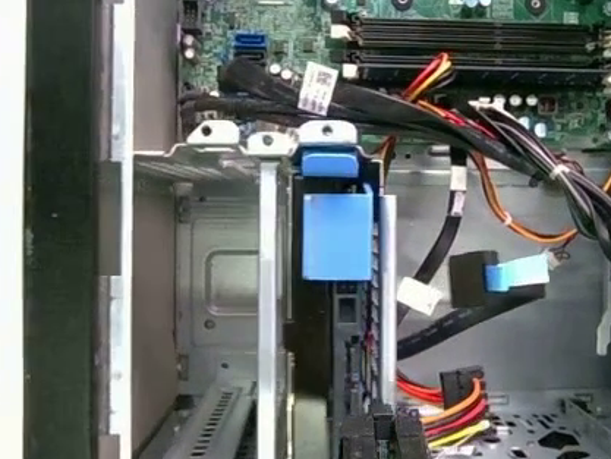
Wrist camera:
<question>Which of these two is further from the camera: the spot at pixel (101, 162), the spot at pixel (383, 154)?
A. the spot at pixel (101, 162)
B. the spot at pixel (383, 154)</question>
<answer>B</answer>
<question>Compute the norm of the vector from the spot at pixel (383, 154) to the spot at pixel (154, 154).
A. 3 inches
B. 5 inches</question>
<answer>B</answer>
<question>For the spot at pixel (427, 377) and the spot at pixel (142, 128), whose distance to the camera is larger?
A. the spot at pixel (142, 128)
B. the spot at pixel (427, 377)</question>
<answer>B</answer>
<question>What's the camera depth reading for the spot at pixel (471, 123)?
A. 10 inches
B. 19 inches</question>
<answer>A</answer>
